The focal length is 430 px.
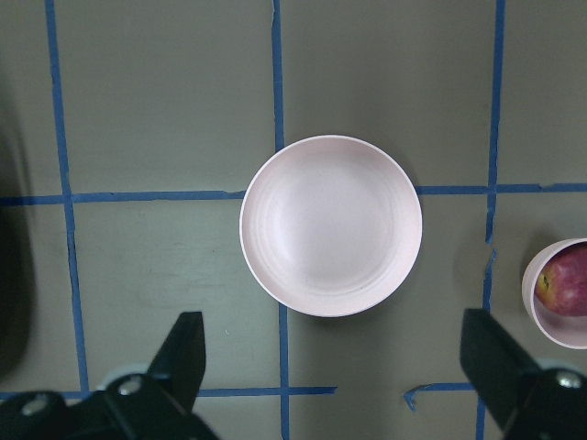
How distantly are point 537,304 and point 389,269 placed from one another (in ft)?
0.57

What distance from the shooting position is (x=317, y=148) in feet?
1.51

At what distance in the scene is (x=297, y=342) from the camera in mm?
507

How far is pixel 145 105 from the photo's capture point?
1.534ft

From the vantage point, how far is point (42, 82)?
0.46m

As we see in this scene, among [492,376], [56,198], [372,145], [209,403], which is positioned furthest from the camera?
[209,403]

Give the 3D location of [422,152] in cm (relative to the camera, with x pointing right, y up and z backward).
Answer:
(13.5, 7.3, -47.8)

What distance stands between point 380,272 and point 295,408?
0.20 metres

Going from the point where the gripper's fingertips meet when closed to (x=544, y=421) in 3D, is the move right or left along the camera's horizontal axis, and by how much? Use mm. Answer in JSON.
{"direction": "right", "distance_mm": 34}

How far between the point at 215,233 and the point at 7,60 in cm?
28.9

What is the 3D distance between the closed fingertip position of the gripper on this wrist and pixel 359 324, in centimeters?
36.0

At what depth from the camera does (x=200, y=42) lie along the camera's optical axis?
18.09 inches

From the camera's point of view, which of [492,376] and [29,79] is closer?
[492,376]

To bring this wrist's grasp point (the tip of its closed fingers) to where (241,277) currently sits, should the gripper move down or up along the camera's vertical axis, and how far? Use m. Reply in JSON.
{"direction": "down", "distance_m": 0.029}

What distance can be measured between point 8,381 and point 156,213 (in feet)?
0.90

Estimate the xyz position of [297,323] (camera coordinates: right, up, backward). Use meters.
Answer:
(-0.004, -0.123, -0.504)

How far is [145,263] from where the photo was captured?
491 mm

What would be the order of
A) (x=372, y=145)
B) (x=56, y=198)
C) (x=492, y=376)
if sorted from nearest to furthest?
(x=492, y=376) → (x=372, y=145) → (x=56, y=198)

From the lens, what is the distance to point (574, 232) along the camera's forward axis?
49.4cm

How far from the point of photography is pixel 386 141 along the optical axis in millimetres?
476

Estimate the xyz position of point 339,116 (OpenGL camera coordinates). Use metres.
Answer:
(0.043, 0.112, -0.472)

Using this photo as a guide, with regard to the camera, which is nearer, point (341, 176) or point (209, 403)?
point (341, 176)

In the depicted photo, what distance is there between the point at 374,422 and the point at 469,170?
1.054 feet

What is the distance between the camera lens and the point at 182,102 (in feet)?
1.53

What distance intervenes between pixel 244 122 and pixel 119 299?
24.9cm

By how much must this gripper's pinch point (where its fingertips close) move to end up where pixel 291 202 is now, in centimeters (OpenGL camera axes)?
(-2.2, 5.7, -31.9)
